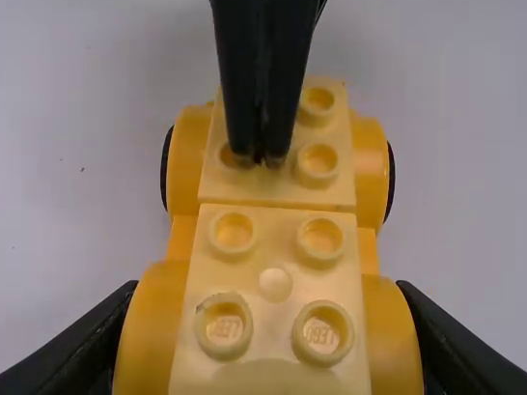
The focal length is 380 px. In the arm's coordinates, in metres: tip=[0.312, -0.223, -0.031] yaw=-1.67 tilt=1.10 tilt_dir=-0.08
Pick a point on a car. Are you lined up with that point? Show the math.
Car: at (277, 261)
Spot straight below the gripper: (263, 303)
Error right in the image: about 0.003 m
Error up in the image: about -0.003 m
Image right, in the arm's axes = (cos(yaw), sin(yaw)) = (cos(-1.67), sin(-1.67)) = (-0.099, -0.995)
Image up, in the arm's axes = (-sin(yaw), cos(yaw)) = (0.995, -0.099)
Move = error right * image right + error up * image up = 0.003 * (-0.099, -0.995) + (-0.003) * (0.995, -0.099) = (-0.003, -0.003) m
New position = tip + move = (0.312, -0.223) + (-0.003, -0.003) = (0.309, -0.226) m
Distance to move = sqrt((-0.003)^2 + (-0.003)^2) = 0.004 m
Lined up (within 0.02 m)? 0.004 < 0.02, so yes
